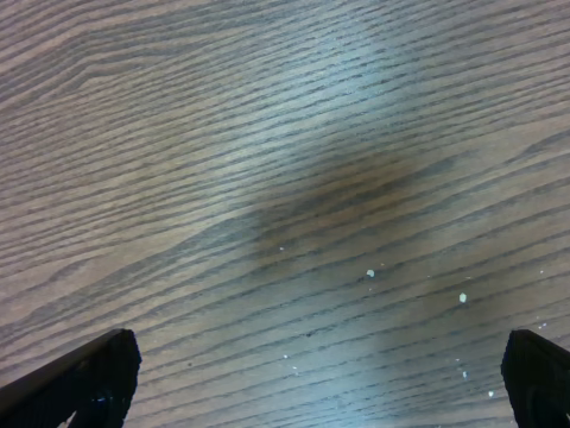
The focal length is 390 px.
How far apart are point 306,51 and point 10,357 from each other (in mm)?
226

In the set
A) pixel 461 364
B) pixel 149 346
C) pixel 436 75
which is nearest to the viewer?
pixel 436 75

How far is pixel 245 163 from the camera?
0.183m

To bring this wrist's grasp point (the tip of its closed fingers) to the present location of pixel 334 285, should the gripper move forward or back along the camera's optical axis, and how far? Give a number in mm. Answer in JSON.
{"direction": "forward", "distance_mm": 91}

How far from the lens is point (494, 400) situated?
0.601ft

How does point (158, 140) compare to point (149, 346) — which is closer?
point (158, 140)

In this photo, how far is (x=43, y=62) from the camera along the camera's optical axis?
19.0 cm

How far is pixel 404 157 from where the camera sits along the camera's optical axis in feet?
0.559

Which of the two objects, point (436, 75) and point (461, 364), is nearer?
point (436, 75)

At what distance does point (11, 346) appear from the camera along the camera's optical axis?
22.1cm

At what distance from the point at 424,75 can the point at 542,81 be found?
5.0cm

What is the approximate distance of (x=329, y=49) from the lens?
0.550 feet

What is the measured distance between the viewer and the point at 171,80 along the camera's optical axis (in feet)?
0.595

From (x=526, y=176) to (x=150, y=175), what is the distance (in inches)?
6.87

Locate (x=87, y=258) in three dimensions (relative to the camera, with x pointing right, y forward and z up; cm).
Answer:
(-10.0, 20.4, -2.3)

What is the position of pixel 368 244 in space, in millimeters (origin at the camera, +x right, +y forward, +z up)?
(40, 180, -14)

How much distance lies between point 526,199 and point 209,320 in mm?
163

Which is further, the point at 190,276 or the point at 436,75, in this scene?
the point at 190,276

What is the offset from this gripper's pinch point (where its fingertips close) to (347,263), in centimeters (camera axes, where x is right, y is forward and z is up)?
(2.3, 8.8, 1.1)

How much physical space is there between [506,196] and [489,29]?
0.238 ft

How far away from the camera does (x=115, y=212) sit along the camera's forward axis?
0.647 feet

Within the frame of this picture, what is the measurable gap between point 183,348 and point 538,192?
0.620 ft

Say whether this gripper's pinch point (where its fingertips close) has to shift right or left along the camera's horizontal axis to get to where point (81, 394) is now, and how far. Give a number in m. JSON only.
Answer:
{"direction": "left", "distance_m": 0.047}

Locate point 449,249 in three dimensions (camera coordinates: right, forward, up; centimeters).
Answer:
(7.7, 17.4, -1.6)

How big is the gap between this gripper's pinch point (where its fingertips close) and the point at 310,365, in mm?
110

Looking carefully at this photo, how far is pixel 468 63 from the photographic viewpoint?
0.522 ft

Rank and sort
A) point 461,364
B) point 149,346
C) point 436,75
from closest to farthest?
1. point 436,75
2. point 461,364
3. point 149,346
